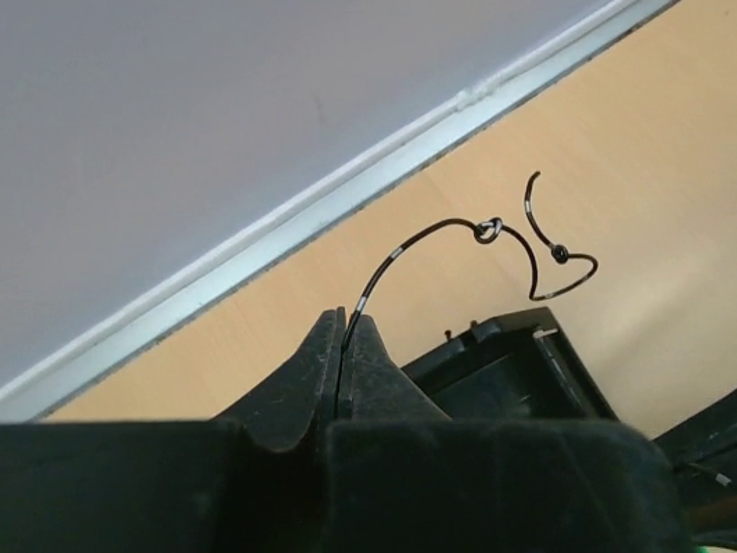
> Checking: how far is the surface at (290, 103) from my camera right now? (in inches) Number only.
12.1
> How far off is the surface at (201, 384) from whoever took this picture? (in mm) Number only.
356
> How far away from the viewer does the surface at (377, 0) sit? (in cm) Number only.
27.7
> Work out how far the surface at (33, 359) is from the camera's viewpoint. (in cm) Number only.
37.4
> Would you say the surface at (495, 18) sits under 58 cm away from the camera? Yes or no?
yes
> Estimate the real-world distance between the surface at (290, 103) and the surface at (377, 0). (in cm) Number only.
7.3
